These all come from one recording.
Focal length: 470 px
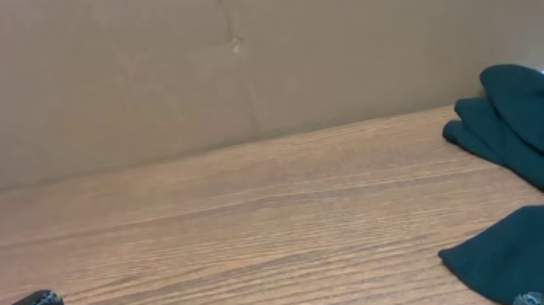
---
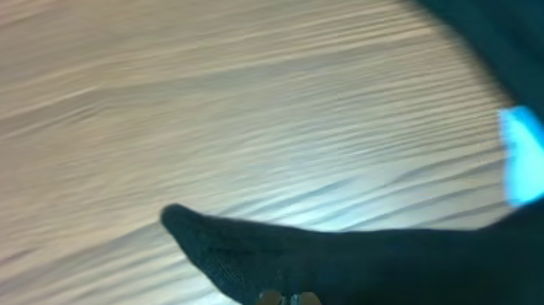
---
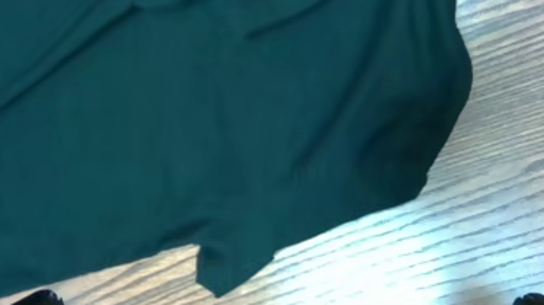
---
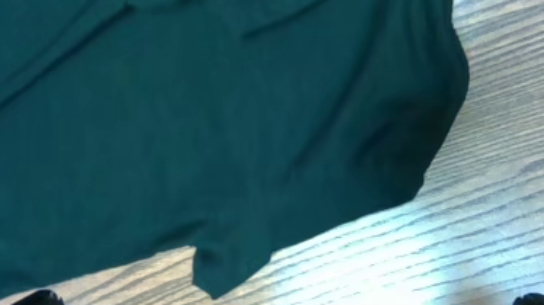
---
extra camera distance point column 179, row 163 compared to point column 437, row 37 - 63 mm
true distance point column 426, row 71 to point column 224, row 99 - 136 mm
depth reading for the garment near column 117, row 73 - 342 mm
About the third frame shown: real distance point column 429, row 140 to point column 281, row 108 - 101 mm
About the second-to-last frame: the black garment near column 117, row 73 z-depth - 351 mm
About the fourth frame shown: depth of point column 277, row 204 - 342 mm
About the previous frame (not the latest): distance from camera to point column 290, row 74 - 319 mm
